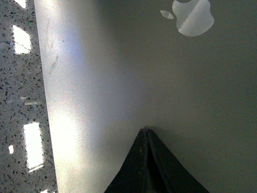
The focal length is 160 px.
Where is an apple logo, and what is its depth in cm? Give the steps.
Position in the image: (192, 17)
Endpoints: (176, 18), (213, 18)
Apparent size = 213 - 176 = 37 px
True size ≈ 2.4 cm
Depth = focal length * true size / apparent size = 160 * 2.4 / 37 = 10.4 cm
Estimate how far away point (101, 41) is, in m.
0.107
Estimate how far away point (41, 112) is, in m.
0.111
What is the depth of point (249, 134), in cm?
9.5
